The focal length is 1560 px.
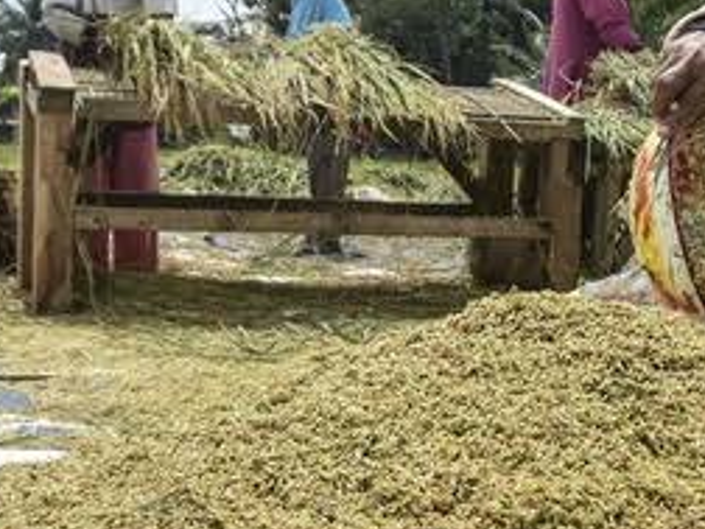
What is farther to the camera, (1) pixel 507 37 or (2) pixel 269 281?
(1) pixel 507 37

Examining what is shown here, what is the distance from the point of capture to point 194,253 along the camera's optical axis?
705cm

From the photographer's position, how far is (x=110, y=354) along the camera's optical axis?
13.7 ft

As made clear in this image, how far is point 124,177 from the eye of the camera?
5.92 metres

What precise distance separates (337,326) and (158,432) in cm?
259

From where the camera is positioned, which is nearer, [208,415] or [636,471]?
[636,471]

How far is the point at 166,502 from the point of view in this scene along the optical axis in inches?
73.0

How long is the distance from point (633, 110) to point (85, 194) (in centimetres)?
217

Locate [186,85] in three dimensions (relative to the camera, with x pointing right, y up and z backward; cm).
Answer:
(-51, 56, -493)

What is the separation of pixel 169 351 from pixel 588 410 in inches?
99.4

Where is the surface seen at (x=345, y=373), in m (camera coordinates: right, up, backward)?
(-0.01, -0.15, -2.17)

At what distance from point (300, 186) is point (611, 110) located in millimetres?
2615

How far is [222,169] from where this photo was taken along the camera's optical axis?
8.45 metres

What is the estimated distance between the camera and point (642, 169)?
8.78ft

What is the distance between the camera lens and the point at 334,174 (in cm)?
637

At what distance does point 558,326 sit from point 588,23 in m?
4.28

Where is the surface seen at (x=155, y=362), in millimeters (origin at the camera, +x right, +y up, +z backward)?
(-493, -246, -4045)

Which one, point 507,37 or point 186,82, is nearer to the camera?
point 186,82

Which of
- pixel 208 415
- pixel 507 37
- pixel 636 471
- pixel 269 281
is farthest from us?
pixel 507 37

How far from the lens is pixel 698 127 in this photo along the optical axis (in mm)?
2606

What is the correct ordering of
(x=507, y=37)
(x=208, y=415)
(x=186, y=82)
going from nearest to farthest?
(x=208, y=415) → (x=186, y=82) → (x=507, y=37)

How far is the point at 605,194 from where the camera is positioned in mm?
5907

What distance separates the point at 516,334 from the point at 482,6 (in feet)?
111
